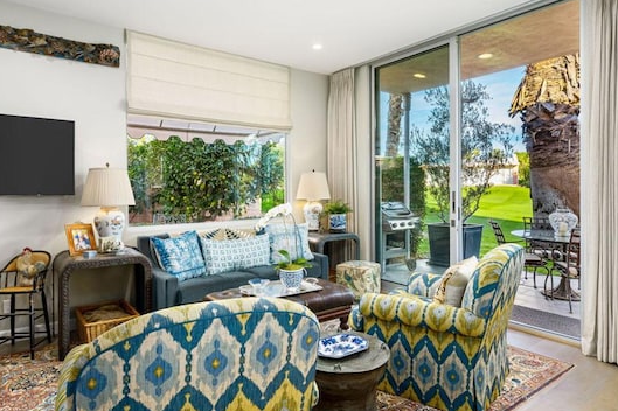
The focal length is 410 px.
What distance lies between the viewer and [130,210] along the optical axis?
411cm

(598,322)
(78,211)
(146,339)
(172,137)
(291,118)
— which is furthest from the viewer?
(291,118)

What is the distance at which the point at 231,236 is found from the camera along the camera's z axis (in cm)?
418

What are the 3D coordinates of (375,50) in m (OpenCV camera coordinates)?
(0.76, -1.77, 4.59)

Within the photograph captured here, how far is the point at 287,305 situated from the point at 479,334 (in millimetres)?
1380

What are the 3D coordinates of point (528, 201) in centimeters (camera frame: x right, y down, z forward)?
(224, -5, 416)

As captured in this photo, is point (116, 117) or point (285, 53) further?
point (285, 53)

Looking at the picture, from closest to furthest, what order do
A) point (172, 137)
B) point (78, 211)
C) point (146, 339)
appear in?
point (146, 339), point (78, 211), point (172, 137)

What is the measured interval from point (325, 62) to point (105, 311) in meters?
3.65

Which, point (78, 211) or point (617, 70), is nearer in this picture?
point (617, 70)

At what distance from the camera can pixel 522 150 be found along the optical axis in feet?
13.1

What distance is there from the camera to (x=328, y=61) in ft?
16.3

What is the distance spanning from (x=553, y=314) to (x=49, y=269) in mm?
4720

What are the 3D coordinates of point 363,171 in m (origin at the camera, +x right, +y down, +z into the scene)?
(0.70, -0.44, 5.18)

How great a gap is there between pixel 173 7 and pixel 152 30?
2.08 feet

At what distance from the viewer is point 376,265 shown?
14.8ft

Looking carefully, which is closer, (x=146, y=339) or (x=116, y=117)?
(x=146, y=339)

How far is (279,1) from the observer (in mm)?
3325

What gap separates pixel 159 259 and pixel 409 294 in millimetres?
2225

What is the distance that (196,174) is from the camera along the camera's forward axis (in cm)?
462

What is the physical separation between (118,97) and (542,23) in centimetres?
400

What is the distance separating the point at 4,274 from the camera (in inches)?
134

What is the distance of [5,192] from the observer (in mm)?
3282
